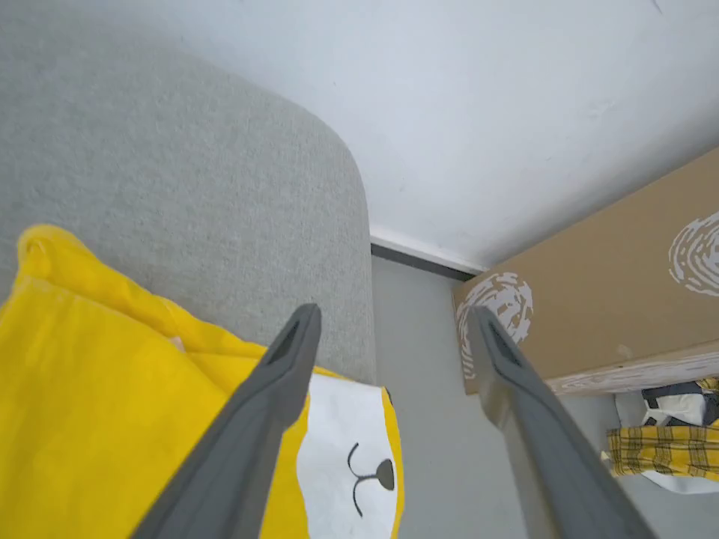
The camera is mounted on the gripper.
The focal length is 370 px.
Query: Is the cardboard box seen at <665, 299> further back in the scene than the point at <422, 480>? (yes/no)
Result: No
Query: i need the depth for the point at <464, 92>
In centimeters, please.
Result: 44.5 centimeters
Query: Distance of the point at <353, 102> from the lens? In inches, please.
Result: 18.3 inches
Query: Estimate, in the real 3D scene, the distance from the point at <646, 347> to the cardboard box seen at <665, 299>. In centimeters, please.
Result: 7.2 centimeters
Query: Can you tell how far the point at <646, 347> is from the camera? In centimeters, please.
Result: 47.7 centimeters
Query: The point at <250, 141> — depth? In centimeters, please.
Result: 31.1 centimeters
